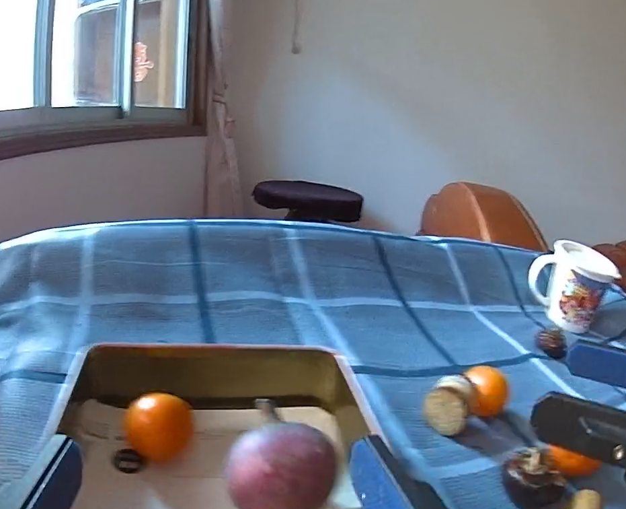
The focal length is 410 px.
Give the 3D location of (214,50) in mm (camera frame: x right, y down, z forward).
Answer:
(-487, -1196, 2131)

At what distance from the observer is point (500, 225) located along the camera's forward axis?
138.1 cm

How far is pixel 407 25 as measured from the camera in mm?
2238

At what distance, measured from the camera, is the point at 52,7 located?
104.3cm

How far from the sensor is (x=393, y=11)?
7.296 ft

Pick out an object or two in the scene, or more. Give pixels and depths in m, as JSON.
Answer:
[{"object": "purple fruit", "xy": [280, 484], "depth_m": 0.145}, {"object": "tin tray", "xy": [210, 357], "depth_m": 0.223}, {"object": "orange", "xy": [157, 427], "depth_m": 0.173}]

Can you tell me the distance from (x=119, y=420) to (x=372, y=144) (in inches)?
97.00

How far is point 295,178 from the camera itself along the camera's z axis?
2.61 m

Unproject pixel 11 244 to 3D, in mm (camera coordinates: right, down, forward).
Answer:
(-297, -23, 332)

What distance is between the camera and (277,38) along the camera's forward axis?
93.91 inches

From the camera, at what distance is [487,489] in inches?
7.94

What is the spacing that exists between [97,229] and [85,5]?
4.948 ft

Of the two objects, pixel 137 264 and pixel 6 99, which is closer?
pixel 137 264

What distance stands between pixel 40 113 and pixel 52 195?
0.987 ft

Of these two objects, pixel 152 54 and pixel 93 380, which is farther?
pixel 152 54

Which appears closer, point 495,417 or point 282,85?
point 495,417

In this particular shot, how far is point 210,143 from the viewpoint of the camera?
2.36 metres

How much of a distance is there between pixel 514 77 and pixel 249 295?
8.421 feet
